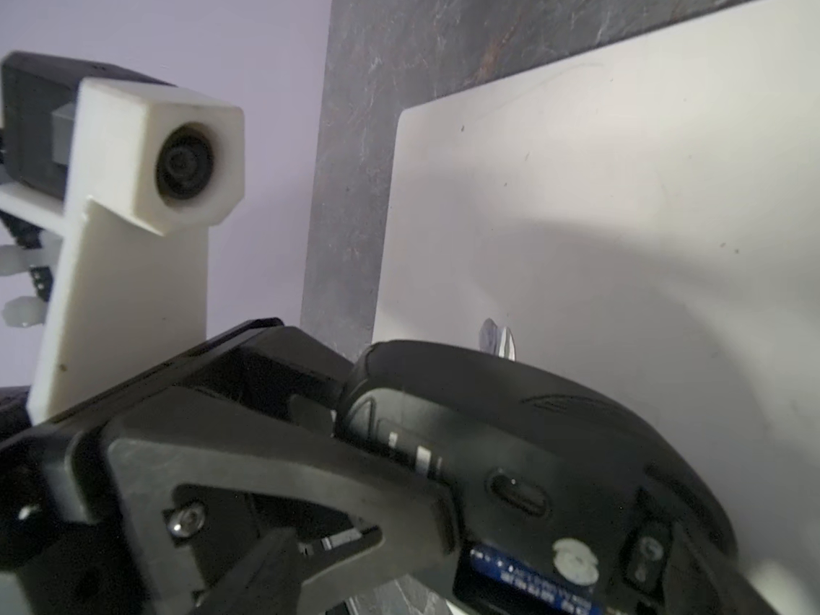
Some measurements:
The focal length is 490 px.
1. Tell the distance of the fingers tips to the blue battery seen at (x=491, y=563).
0.6in.
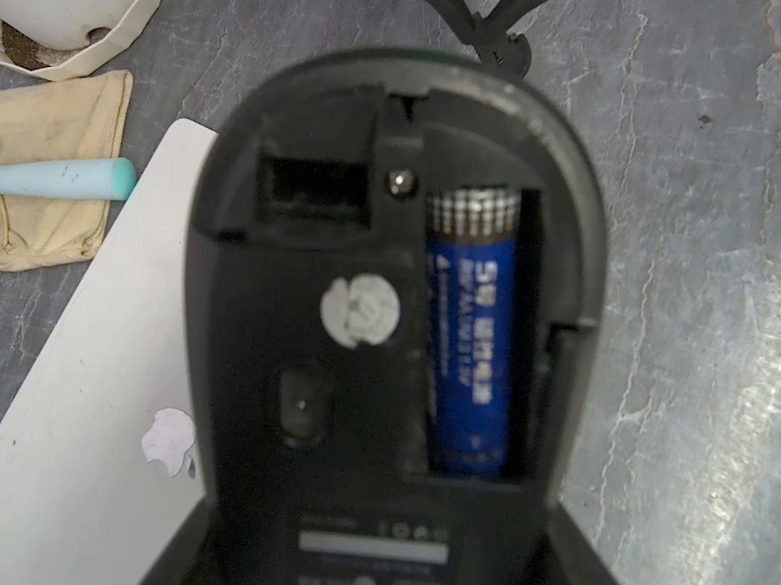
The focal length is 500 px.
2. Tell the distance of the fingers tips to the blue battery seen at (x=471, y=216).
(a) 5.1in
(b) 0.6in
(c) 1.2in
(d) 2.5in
(d)
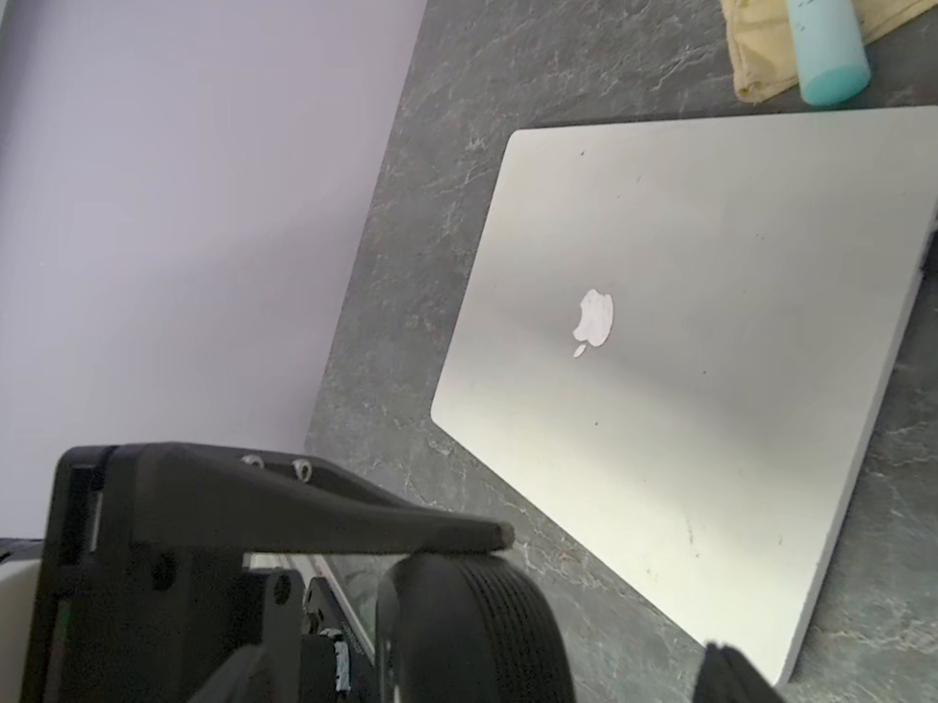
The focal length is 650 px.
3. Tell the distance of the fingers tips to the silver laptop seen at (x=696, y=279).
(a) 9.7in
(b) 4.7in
(a)
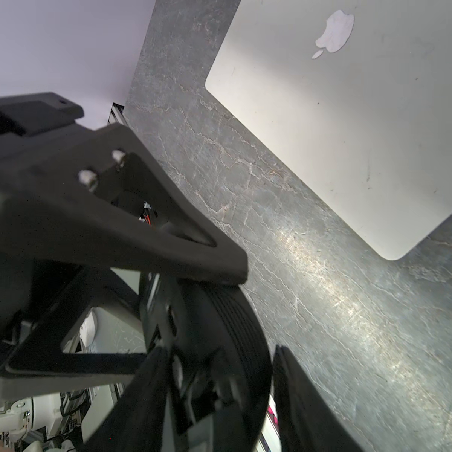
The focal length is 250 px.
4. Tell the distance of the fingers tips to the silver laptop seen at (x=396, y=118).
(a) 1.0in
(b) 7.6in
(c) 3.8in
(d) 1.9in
(b)
